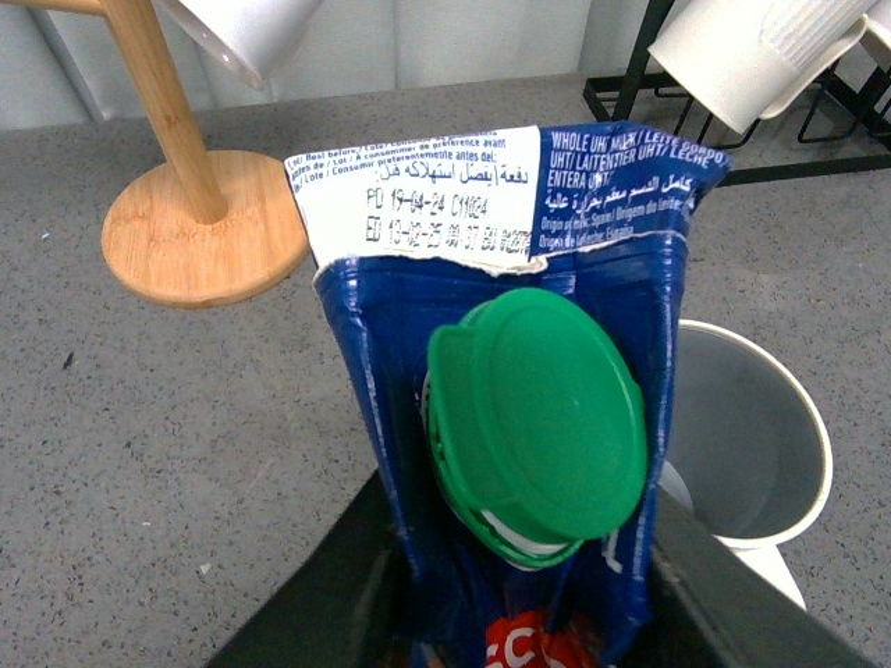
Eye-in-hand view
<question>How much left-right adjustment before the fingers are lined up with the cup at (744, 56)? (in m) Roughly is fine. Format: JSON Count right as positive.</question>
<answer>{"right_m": 0.16}</answer>
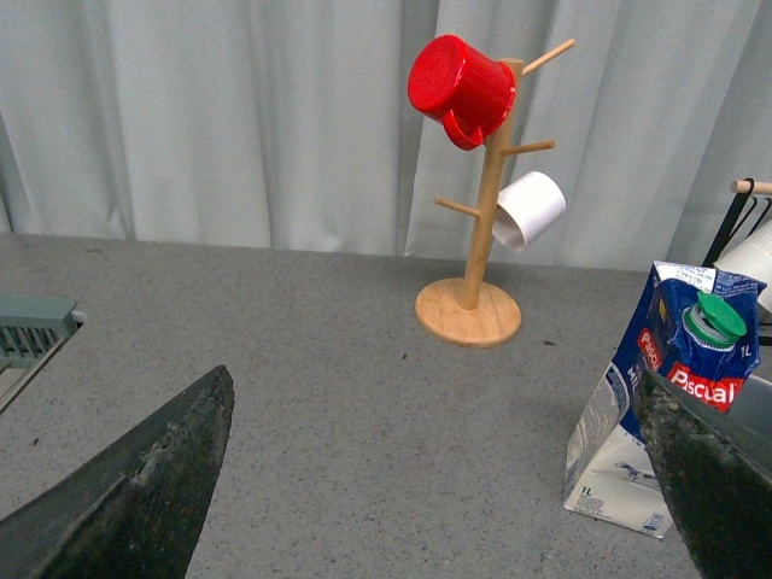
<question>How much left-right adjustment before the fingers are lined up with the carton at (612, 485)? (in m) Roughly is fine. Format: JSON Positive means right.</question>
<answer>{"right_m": 0.16}</answer>
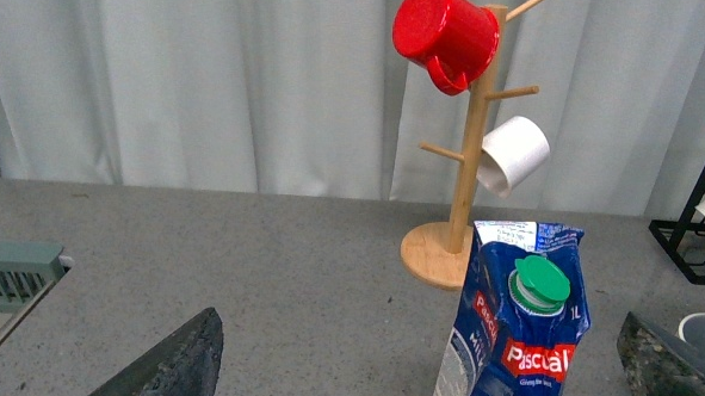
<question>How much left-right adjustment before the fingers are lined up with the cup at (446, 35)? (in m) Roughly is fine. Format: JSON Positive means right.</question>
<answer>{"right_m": 0.05}</answer>
